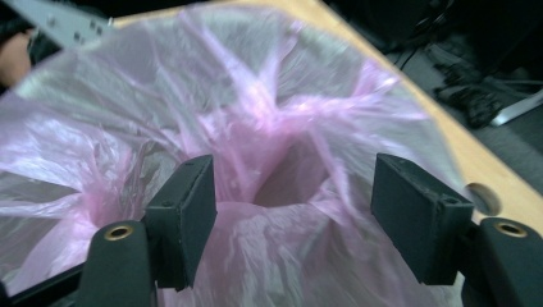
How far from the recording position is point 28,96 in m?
0.135

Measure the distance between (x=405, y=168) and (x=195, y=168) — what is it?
2.63 inches

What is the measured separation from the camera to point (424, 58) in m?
1.627

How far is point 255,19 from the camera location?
182 mm

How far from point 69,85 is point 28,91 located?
1.7cm

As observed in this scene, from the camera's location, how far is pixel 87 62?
0.488 ft

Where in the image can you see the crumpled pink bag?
(256, 115)

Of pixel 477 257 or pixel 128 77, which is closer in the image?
pixel 477 257

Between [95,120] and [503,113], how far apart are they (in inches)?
70.84

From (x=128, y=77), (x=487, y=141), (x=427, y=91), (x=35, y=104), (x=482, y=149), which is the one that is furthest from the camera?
(x=427, y=91)

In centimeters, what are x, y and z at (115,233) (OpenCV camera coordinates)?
(-3.5, 1.8, 6.3)

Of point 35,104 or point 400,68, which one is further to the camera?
point 400,68

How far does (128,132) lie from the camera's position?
0.150 metres

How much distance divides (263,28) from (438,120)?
1.242 ft

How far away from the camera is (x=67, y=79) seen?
5.68 inches

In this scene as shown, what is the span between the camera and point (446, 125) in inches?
17.31

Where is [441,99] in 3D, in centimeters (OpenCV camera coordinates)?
(88.4, -28.2, 143.7)

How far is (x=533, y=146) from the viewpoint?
4.427 ft
